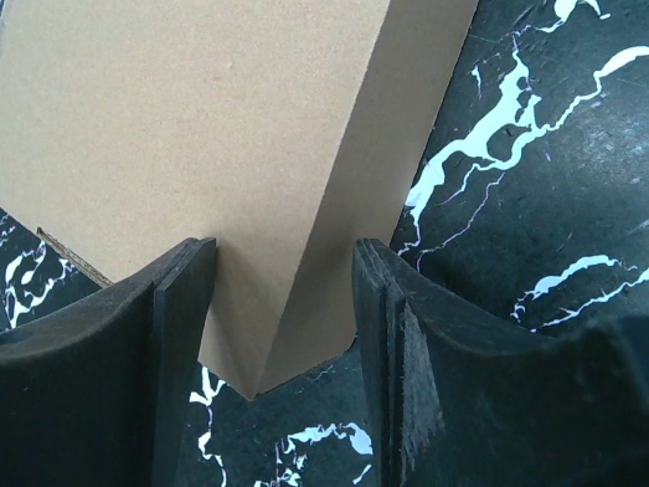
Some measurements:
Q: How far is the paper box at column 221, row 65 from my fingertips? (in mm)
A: Approx. 58 mm.
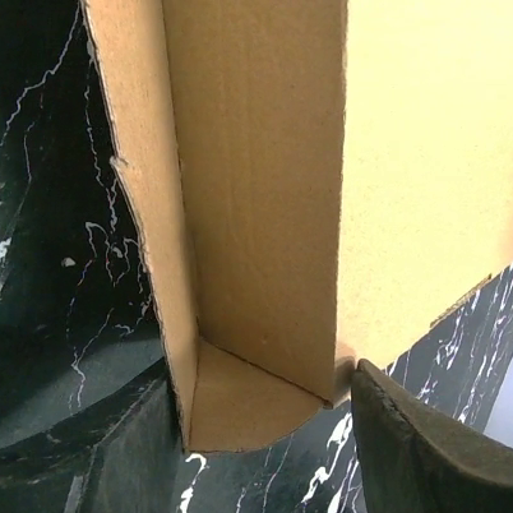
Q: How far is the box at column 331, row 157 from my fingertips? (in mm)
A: Approx. 65 mm.
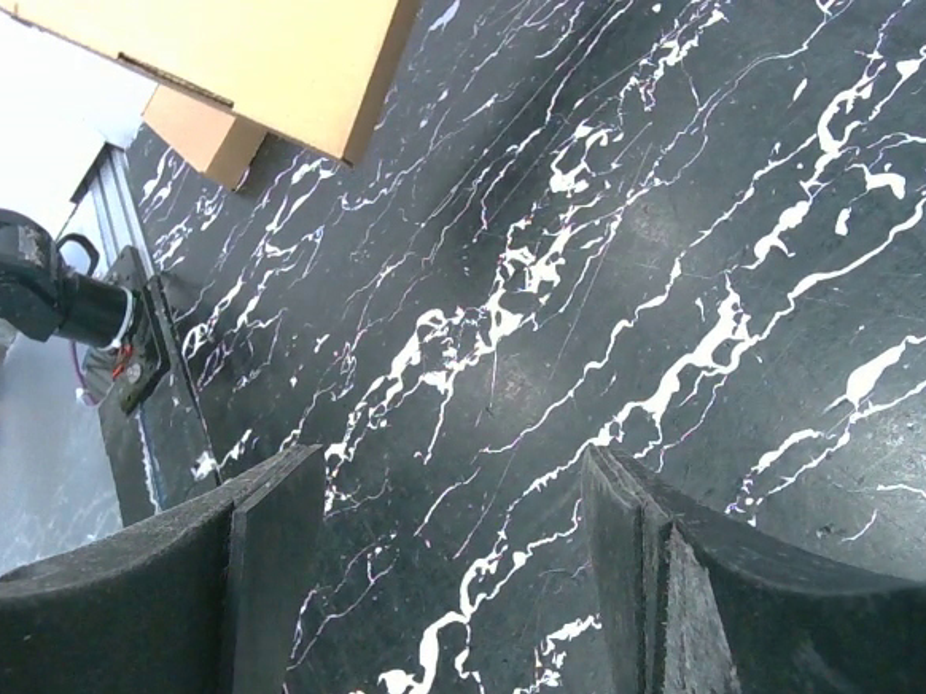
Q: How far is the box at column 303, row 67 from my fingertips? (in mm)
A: Approx. 268 mm.
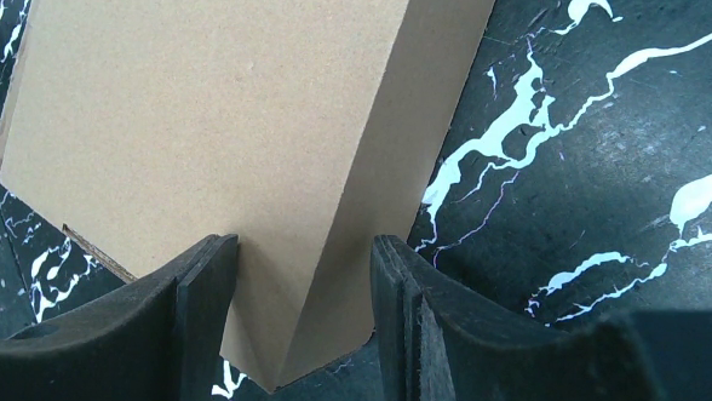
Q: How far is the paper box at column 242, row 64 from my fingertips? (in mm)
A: Approx. 59 mm.
